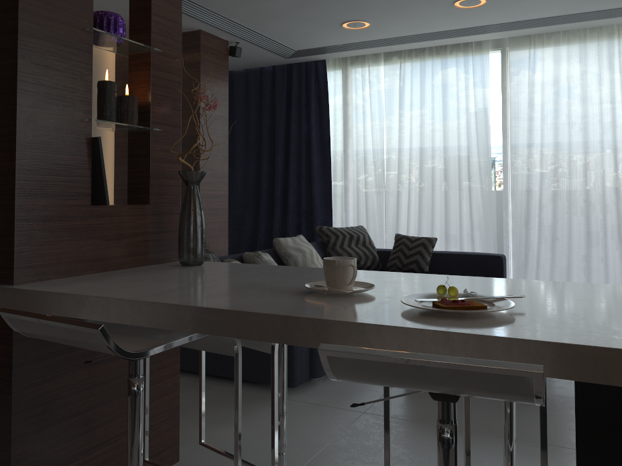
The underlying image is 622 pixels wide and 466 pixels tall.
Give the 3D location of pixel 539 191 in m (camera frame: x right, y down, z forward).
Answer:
(2.16, -0.39, 5.60)

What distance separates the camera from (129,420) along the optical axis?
1.55 m

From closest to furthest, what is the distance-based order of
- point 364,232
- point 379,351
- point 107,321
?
point 379,351
point 107,321
point 364,232

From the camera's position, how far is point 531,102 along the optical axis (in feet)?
18.2

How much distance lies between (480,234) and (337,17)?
2.58 meters

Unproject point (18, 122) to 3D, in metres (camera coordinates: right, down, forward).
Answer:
(-0.82, -0.31, 1.63)

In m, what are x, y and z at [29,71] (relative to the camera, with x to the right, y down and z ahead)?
(-0.81, -0.46, 1.65)

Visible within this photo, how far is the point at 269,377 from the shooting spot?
3.17m

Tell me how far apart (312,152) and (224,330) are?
212 inches

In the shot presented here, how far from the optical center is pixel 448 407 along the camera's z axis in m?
1.24

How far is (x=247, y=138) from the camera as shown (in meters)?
7.00

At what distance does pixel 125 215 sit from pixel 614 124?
15.5ft

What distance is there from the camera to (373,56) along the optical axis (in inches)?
248

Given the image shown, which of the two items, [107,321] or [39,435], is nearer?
[107,321]

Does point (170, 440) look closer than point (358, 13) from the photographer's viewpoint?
Yes

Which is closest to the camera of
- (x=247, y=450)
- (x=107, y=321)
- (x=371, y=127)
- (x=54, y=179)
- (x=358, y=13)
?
(x=107, y=321)

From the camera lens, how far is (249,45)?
581cm

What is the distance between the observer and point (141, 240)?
210 centimetres

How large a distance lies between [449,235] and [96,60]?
3921mm

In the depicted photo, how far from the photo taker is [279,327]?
125 cm

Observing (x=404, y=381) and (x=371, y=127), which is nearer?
(x=404, y=381)

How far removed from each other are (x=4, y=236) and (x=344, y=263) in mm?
965

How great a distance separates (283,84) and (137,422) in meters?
5.61
